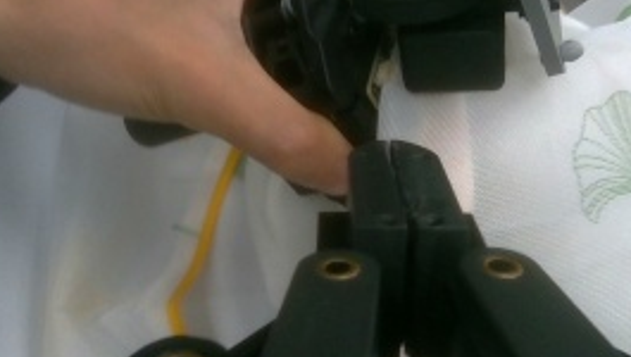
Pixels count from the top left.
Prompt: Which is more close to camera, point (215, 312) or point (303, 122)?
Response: Point (303, 122) is closer to the camera.

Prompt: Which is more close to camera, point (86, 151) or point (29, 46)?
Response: Point (29, 46) is closer to the camera.

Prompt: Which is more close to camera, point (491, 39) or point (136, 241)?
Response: Point (491, 39) is closer to the camera.

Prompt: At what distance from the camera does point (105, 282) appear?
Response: That's 24.0 centimeters.

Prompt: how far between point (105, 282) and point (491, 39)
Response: Just about 19.6 centimeters.

